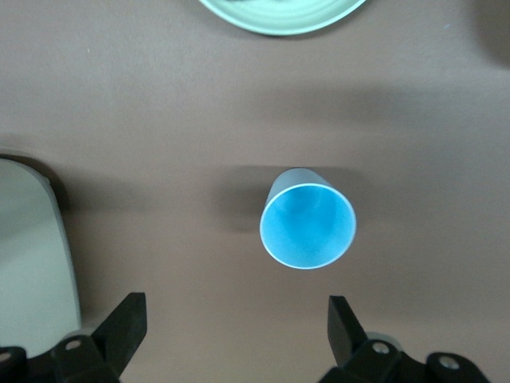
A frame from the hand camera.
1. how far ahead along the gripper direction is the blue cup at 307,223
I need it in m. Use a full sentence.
Moving straight along its axis, the tool tip reaches the level of the blue cup at 307,223 after 0.154m.
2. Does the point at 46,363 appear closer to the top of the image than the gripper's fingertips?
No.
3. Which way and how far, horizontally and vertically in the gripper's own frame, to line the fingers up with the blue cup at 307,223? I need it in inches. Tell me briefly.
Shift 2.4in right and 0.8in up.
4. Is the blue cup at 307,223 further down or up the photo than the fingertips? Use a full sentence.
In the photo, the blue cup at 307,223 appears further up.
